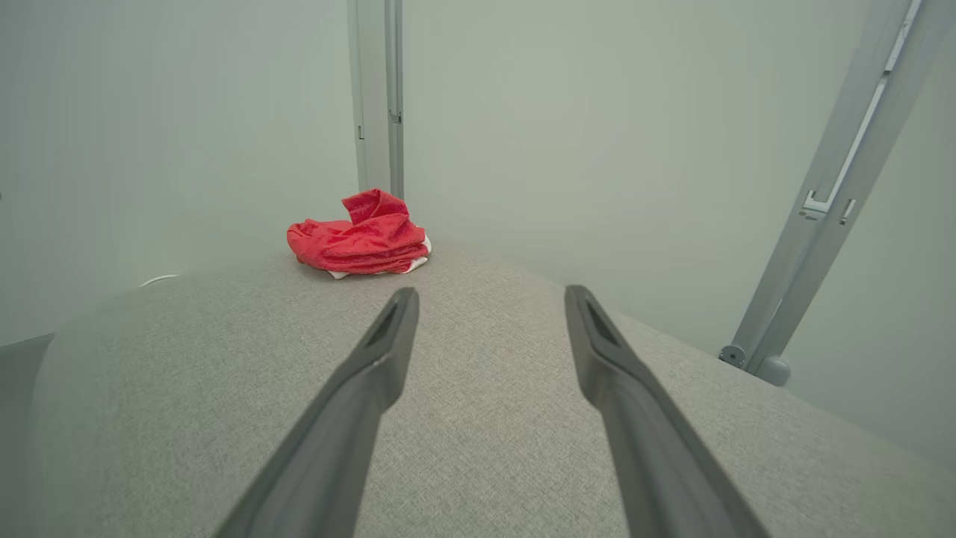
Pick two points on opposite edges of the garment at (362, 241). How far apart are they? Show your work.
Actual span: about 12.3 cm
Edges: (313, 267), (410, 218)
Span in pixels = sqrt((410 - 313)^2 + (267 - 218)^2) = 109 px
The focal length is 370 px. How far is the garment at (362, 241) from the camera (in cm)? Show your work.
Distance = focal length * actual span / span in pixels = 370 * 12.3 / 109 = 41.8 cm
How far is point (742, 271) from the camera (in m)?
0.520
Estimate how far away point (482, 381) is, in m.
0.290
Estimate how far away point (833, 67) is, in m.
0.392
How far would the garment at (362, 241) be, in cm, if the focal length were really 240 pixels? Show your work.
Distance = focal length * actual span / span in pixels = 240 * 12.3 / 109 = 27.1 cm
